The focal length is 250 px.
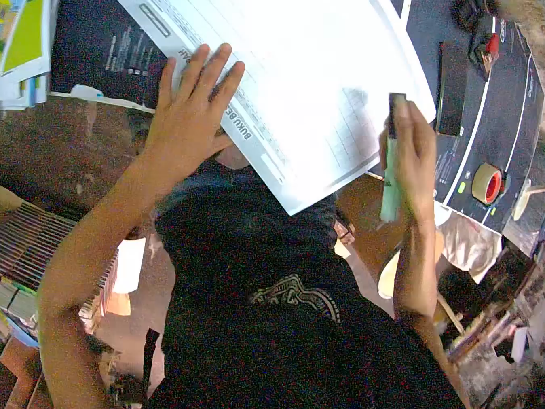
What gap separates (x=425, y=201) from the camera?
0.246 meters

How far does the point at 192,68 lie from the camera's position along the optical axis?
24.4cm

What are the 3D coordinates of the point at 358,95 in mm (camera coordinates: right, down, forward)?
(127, -148, 311)

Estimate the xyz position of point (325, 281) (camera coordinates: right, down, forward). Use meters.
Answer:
(0.087, 0.120, 0.374)

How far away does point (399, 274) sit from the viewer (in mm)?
328

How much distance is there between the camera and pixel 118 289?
1.484 metres

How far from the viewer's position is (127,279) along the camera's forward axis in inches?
54.95

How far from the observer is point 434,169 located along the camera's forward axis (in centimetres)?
24.6

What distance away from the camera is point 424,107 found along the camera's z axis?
0.341 metres

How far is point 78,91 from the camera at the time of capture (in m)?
0.227

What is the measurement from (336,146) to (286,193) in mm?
99

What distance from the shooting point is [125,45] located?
21.8 centimetres

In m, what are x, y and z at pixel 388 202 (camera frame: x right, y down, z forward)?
(0.161, -0.001, 0.317)
